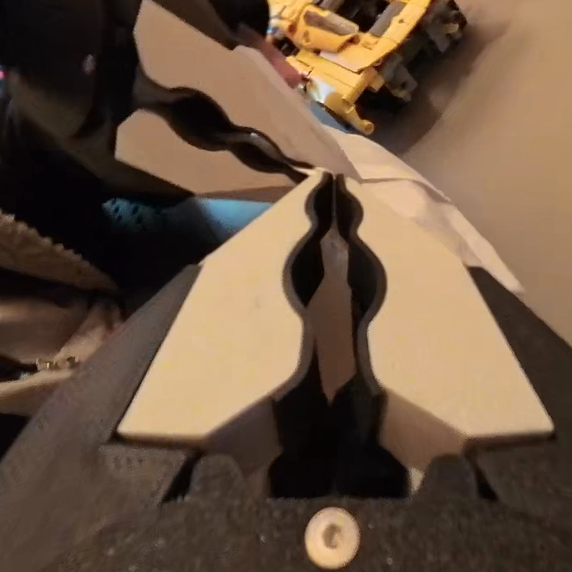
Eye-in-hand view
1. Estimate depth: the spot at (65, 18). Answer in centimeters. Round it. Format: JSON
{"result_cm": 17}
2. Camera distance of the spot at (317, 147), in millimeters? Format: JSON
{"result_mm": 156}
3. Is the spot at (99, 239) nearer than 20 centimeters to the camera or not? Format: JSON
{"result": false}
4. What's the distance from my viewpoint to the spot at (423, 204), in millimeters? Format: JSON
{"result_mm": 160}
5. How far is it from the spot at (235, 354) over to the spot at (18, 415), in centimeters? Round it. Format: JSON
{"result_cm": 25}
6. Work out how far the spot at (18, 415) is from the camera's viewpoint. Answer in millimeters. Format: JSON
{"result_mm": 285}
